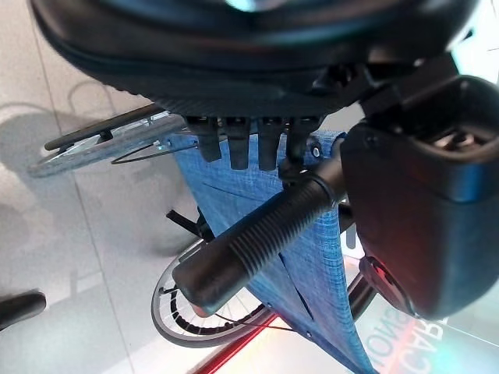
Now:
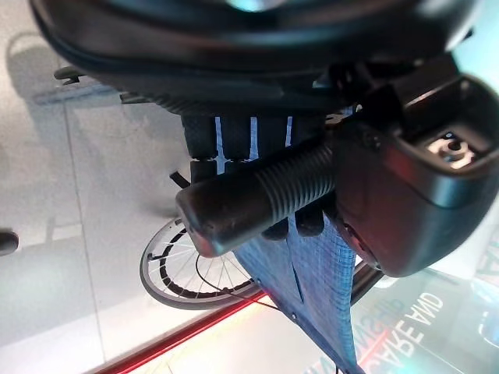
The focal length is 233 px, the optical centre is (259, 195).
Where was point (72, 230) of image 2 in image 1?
[93, 279]
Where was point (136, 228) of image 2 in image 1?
[153, 266]
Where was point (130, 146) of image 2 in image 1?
[135, 189]
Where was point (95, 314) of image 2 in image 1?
[128, 358]
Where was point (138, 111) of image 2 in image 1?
[137, 156]
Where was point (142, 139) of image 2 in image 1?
[145, 181]
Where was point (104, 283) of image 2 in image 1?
[131, 325]
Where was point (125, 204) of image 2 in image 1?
[139, 245]
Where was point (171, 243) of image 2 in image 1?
hidden
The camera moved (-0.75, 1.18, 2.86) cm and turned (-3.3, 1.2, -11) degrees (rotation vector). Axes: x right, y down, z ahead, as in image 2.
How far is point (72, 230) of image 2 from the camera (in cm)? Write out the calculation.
In image 1: (93, 279)
Lens distortion: small
Without the rotation = (93, 279) rotated by (3.3, -1.2, 11) degrees = (76, 232)
Disparity in x = 76 - 72 = 4 px, too small to triangulate
Estimated depth ~ 67.7 cm
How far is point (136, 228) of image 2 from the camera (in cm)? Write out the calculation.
In image 1: (153, 266)
Lens distortion: small
Without the rotation = (153, 266) rotated by (3.3, -1.2, 11) degrees = (138, 231)
Disparity in y = 231 - 228 = 3 px, too small to triangulate
Estimated depth ~ 79.6 cm
